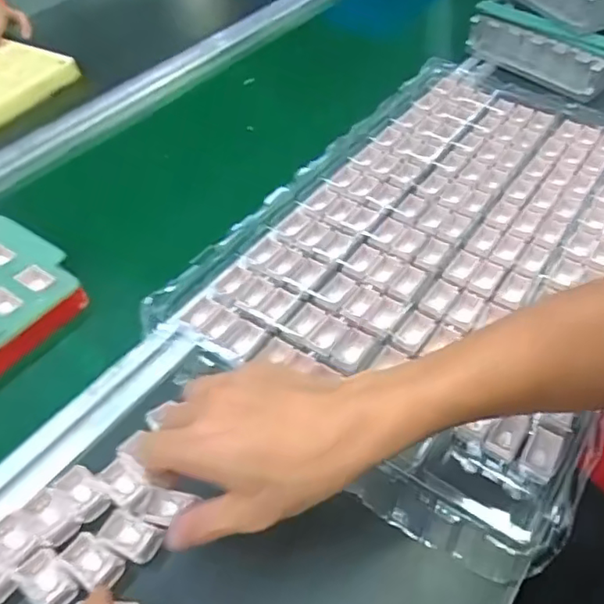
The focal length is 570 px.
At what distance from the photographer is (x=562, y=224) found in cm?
51.1

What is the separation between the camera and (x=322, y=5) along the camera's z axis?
0.962 meters

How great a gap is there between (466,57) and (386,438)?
65.3 centimetres

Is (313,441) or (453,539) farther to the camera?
(453,539)

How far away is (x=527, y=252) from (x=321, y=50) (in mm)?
705

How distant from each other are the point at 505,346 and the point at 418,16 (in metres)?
0.977

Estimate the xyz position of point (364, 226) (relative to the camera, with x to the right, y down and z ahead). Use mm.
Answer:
(66, -75, 558)

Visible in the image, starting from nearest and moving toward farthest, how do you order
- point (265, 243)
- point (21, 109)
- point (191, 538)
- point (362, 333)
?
1. point (191, 538)
2. point (362, 333)
3. point (265, 243)
4. point (21, 109)

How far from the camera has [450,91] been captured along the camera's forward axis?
0.670 m

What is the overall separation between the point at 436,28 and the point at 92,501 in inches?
42.05

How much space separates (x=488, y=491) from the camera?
398 millimetres

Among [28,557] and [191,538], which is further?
[28,557]

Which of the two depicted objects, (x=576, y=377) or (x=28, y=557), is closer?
(x=576, y=377)

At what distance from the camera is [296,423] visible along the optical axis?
0.308m

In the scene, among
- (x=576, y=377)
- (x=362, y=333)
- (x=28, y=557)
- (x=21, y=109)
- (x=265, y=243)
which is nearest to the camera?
(x=576, y=377)

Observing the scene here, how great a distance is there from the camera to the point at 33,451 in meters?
0.439

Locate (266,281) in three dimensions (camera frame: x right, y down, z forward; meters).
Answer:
(-0.026, -0.018, 0.502)

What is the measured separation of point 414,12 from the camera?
1.073 meters

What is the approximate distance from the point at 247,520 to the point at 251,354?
164mm

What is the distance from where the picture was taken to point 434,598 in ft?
1.143

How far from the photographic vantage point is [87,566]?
0.377 meters

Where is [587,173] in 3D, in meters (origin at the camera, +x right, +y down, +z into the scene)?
(0.299, -0.134, 0.552)

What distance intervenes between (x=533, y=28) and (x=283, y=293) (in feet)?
1.670
